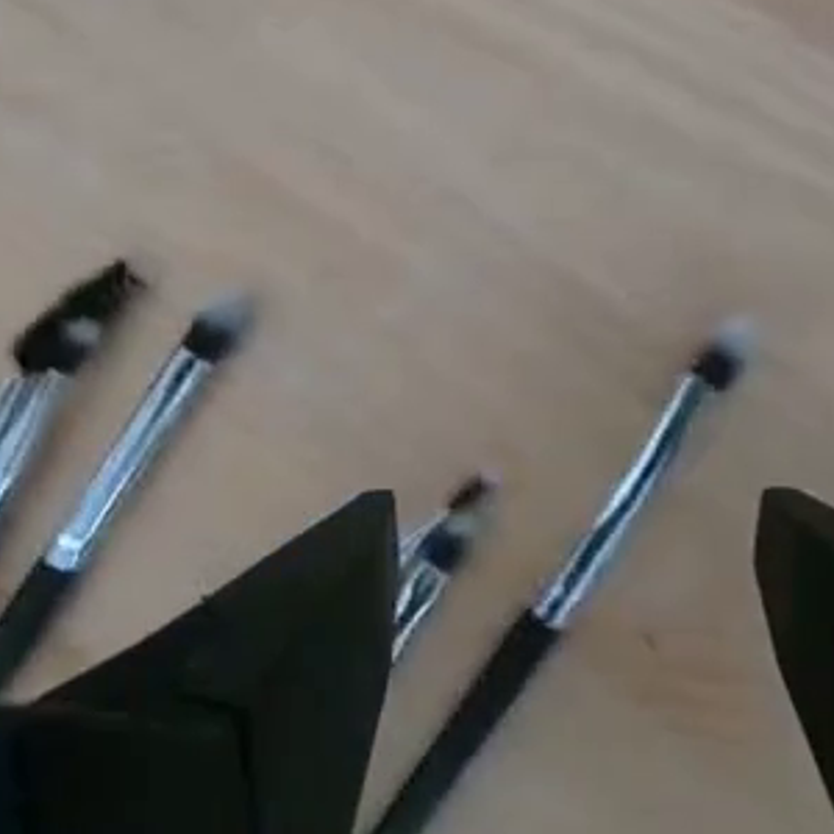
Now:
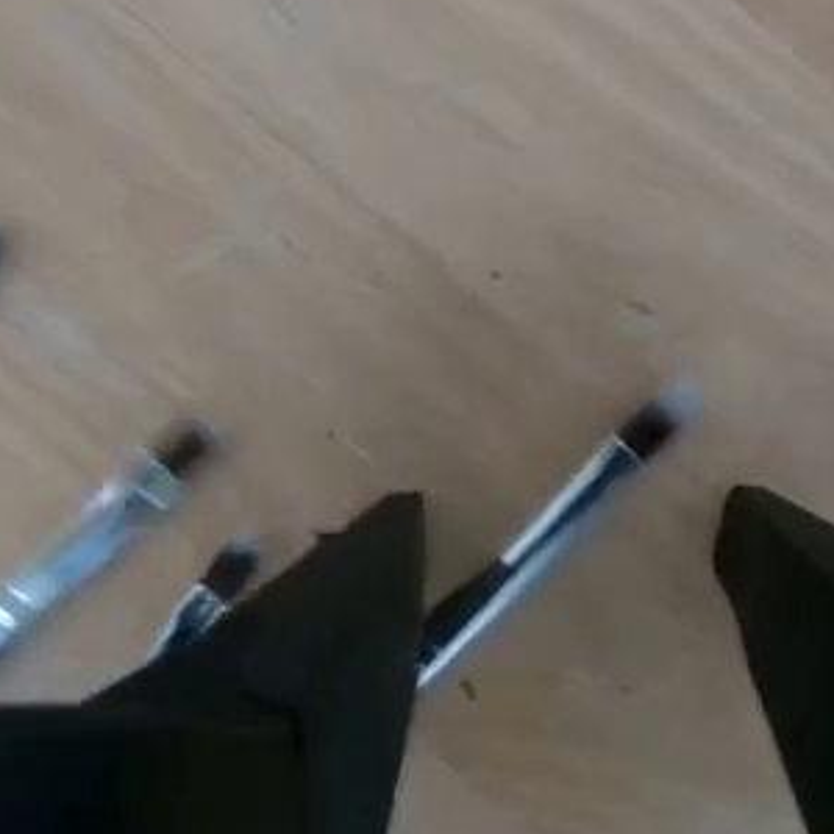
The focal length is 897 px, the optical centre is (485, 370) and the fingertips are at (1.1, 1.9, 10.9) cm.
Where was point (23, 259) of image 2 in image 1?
[266, 319]
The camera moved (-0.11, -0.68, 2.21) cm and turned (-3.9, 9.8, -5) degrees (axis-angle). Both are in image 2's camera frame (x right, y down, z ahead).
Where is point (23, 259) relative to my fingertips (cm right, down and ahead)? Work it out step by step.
Same point in image 1: (266, 319)
Lens distortion: small
Without the rotation = (266, 319) rotated by (3.9, -9.8, 5) degrees = (101, 225)
Parallax in x = 101 - 23 = 78 px
Pixels from centre = 101 - 485 = -384 px
Depth = (focal length × move right - pixels from centre × move ahead) / parallax = (897 × (-0.11) - (-384) × 2.21) / 78 = (-98.67 - (-848.64)) / 78 = 749.97 / 78 = 9.6 cm
Right of the camera = (x - centre x) × depth / focal length = (23 - 485) × 9.6 / 897 = -4.9 cm
Down from the camera = (y - centre y) × depth / focal length = (259 - 370) × 9.6 / 897 = -1.2 cm
From the fingertips = (right, down, depth) - fingertips = (-4.9, -1.2, 9.6) - (1.1, 1.9, 10.9) = (-6.0, -3.1, -1.3) cm
Is that point where the fingertips would close? no
